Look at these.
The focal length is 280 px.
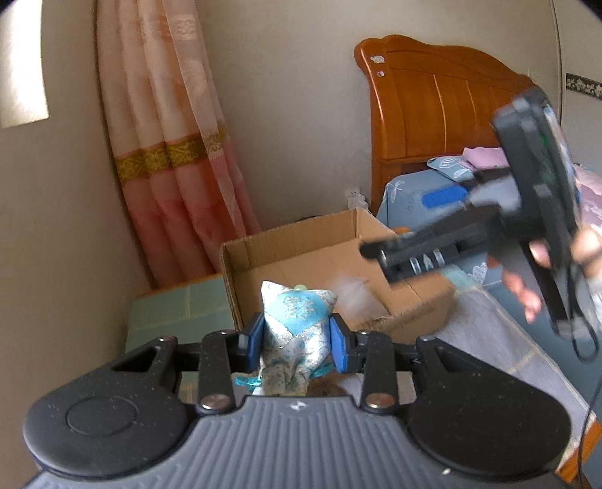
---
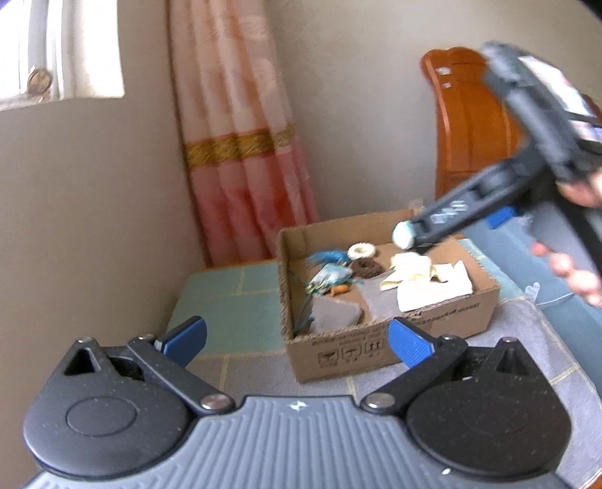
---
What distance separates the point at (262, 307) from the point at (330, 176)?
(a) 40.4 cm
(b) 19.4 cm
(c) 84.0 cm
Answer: c
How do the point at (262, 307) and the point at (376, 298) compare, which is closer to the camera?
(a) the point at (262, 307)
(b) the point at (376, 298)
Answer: b
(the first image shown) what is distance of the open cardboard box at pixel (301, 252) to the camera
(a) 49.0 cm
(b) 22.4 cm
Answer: a
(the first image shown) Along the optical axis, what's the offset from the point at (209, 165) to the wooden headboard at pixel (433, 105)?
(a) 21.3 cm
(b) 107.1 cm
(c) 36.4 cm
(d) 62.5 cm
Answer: c
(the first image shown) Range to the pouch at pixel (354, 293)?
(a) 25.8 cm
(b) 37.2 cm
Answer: b
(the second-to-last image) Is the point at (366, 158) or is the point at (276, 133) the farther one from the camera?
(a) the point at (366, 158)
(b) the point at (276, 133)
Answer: a
